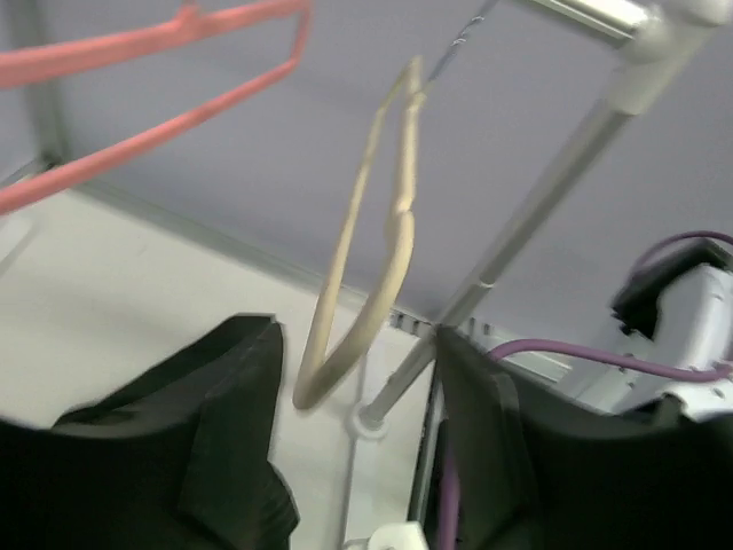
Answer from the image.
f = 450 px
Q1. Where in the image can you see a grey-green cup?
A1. I don't see a grey-green cup.

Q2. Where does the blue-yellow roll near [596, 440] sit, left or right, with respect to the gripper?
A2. The camera can't see the blue-yellow roll from here.

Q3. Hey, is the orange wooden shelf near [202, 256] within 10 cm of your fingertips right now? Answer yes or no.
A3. I can't find the orange wooden shelf in this picture.

